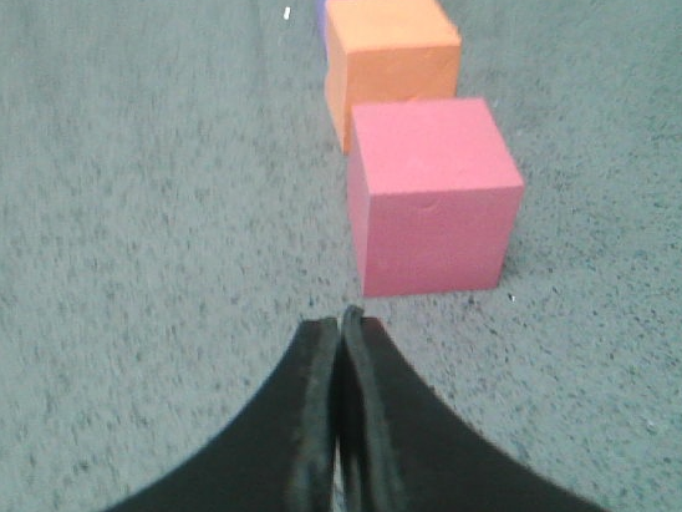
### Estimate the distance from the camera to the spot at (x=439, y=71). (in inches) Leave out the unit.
12.1

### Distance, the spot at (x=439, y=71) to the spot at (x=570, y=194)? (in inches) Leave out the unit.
3.6

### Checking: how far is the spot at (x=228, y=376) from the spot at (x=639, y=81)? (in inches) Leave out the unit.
12.6

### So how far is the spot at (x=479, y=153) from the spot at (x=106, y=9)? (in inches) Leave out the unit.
13.8

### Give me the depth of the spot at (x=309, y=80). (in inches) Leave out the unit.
15.4

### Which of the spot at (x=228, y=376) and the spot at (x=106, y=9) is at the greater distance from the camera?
spot at (x=106, y=9)

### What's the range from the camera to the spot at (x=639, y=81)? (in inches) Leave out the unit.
15.4

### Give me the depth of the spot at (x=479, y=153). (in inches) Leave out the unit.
9.5

